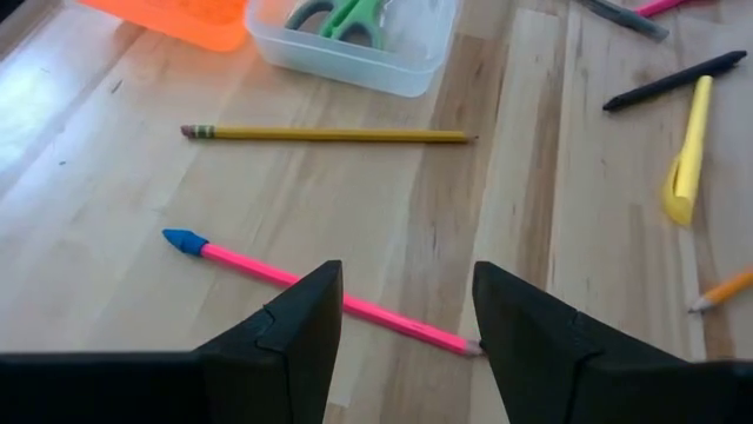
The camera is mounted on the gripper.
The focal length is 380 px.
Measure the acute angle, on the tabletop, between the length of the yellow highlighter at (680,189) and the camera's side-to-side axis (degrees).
roughly 62 deg
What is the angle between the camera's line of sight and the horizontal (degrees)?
roughly 63 deg
